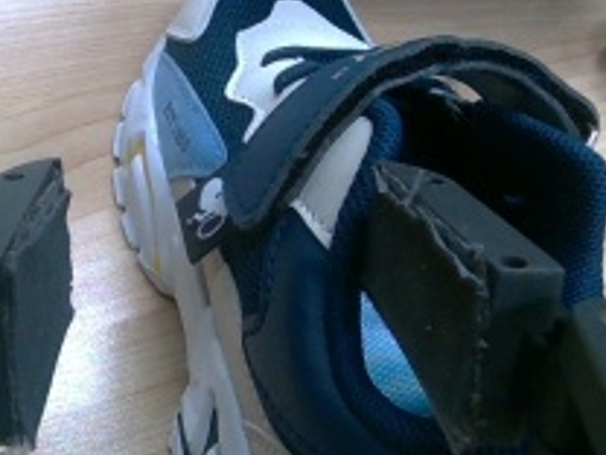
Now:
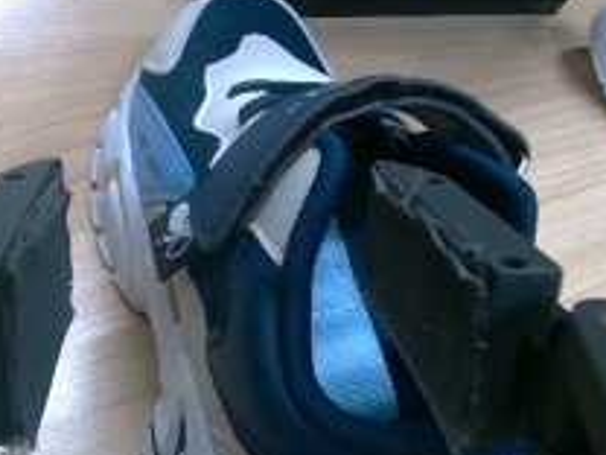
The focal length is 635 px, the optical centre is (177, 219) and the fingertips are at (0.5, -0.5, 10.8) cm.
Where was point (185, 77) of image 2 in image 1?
[214, 44]
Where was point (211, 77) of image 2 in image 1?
[242, 44]
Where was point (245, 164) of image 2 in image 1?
[283, 138]
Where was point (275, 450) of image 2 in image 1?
[322, 451]
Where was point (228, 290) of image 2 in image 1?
[268, 273]
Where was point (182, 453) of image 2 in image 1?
[213, 446]
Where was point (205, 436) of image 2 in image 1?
[239, 429]
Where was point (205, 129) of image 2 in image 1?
[238, 100]
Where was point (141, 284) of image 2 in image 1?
[168, 265]
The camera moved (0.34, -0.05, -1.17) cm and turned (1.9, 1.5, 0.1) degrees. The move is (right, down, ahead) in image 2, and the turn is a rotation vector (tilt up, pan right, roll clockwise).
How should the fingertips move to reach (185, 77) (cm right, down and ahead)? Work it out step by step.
In image 1: (214, 44)
Lens distortion: small
With the camera's turn undone = (214, 44) rotated by (-1.9, -1.5, -0.1) degrees = (197, 67)
Shift in x = 197 − 185 = 12 px
Pixels from centre = 197 − 177 = 20 px
Depth = (focal length × move right − pixels from centre × move ahead) ÷ shift = (635 × 0.34 − 20 × (-1.17)) ÷ 12 = (215.9 − (-23.4)) ÷ 12 = 239.3 ÷ 12 = 19.9 cm
Right of the camera = (x − centre x) × depth ÷ focal length = (185 − 177) × 19.9 ÷ 635 = 0.3 cm
Down from the camera = (y − centre y) × depth ÷ focal length = (77 − 219) × 19.9 ÷ 635 = -4.5 cm
Offset = (right, down, depth) − fingertips = (0.3, -4.5, 19.9) − (0.5, -0.5, 10.8) = (-0.2, -4.0, 9.1) cm
Between the fingers? no
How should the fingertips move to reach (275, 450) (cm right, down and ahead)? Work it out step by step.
In image 1: (322, 451)
Lens distortion: small
With the camera's turn undone = (322, 451) rotated by (-1.9, -1.5, -0.1) degrees = (307, 474)
Shift in x = 307 − 275 = 32 px
Pixels from centre = 307 − 177 = 130 px
Depth = (focal length × move right − pixels from centre × move ahead) ÷ shift = (635 × 0.34 − 130 × (-1.17)) ÷ 32 = (215.9 − (-152.1)) ÷ 32 = 368 ÷ 32 = 11.5 cm
Right of the camera = (x − centre x) × depth ÷ focal length = (275 − 177) × 11.5 ÷ 635 = 1.8 cm
Down from the camera = (y − centre y) × depth ÷ focal length = (450 − 219) × 11.5 ÷ 635 = 4.2 cm
Offset = (right, down, depth) − fingertips = (1.8, 4.2, 11.5) − (0.5, -0.5, 10.8) = (1.3, 4.7, 0.7) cm
Between the fingers? no
